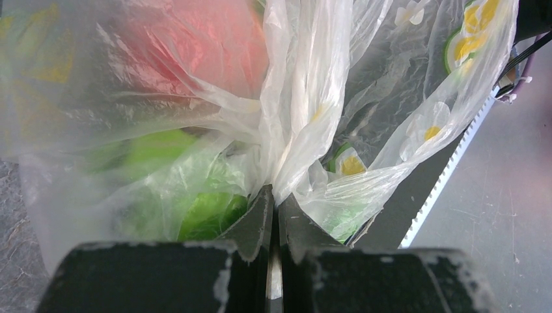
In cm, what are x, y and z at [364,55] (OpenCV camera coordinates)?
(6.8, -8.3, 22.8)

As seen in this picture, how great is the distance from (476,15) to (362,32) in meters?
0.074

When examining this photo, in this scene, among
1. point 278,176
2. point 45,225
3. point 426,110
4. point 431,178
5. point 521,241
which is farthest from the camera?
point 521,241

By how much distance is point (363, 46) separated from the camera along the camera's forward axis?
8.74 inches

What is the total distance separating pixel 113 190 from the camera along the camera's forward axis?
154 mm

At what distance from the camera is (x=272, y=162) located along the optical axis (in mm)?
132

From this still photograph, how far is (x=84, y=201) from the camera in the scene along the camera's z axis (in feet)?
0.495

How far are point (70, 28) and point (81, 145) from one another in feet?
0.198

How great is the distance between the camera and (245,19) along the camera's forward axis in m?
0.185

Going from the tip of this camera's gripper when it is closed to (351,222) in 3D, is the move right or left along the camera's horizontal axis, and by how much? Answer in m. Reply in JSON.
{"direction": "right", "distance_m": 0.043}

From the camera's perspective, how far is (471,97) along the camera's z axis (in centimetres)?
16.6

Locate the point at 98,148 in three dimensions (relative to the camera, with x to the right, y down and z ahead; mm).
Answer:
(-101, -5, 155)

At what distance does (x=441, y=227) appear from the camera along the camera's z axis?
0.995ft

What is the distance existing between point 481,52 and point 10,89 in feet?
0.832

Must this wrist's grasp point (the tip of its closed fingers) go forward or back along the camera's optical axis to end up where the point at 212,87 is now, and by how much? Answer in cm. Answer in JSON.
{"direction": "forward", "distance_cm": 2.4}

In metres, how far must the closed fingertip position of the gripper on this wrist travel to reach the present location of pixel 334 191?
0.032

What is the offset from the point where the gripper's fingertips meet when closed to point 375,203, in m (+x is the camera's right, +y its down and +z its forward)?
(0.058, 0.008, 0.016)

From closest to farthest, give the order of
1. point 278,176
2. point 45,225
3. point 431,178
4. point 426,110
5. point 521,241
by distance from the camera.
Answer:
1. point 278,176
2. point 45,225
3. point 426,110
4. point 431,178
5. point 521,241

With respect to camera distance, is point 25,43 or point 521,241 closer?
point 25,43

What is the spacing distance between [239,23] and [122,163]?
0.371 ft

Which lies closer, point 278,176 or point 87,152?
point 278,176

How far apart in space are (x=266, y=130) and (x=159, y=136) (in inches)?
2.66

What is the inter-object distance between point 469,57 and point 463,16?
0.029m

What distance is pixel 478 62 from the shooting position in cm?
16.4

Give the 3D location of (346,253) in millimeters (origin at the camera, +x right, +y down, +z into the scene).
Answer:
(8, 11, 33)

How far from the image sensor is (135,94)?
0.159 m

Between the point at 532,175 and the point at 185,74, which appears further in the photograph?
the point at 532,175
